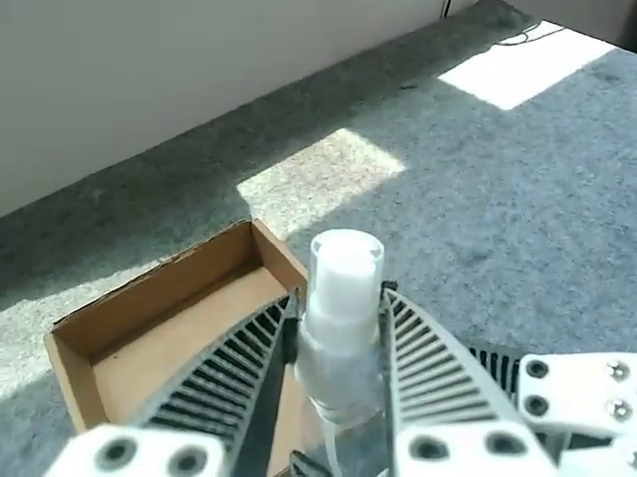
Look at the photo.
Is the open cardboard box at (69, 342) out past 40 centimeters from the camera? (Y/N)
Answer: N
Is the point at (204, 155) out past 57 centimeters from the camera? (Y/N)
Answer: N
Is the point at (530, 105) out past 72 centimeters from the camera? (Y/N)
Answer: N
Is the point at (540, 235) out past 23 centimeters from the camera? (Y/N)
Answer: Y
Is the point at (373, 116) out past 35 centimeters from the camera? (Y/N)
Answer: Y
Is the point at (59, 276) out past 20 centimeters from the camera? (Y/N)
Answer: Y
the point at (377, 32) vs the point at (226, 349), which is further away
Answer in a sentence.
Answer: It would be the point at (377, 32).
